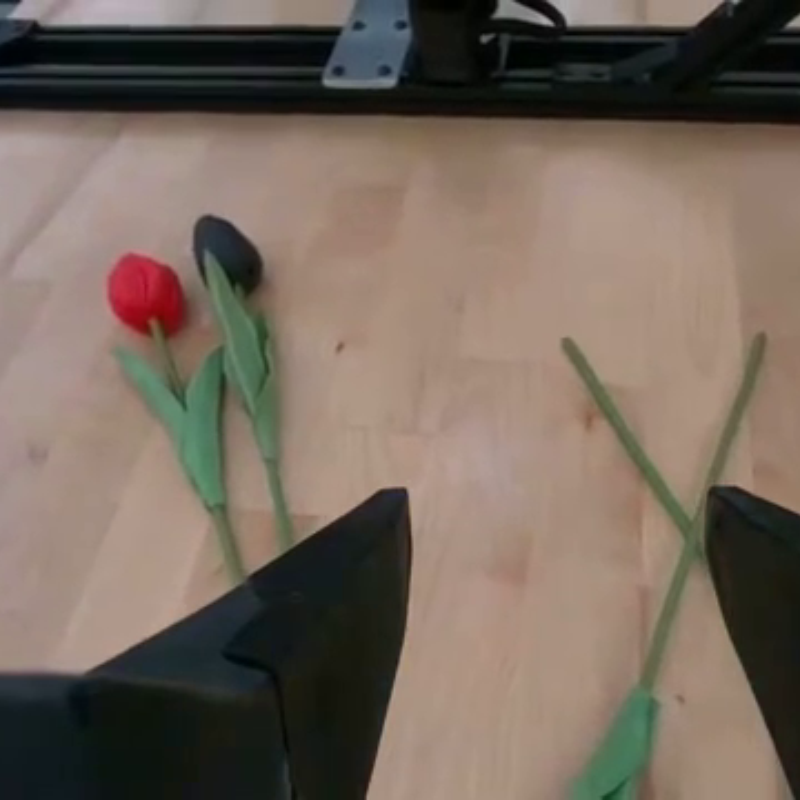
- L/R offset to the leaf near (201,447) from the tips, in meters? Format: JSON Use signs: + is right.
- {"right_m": -0.144}
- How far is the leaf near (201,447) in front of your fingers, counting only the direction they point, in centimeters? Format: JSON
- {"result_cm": 20.7}
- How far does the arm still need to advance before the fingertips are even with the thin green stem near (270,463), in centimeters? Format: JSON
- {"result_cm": 20.7}
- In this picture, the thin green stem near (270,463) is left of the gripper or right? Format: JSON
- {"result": "left"}
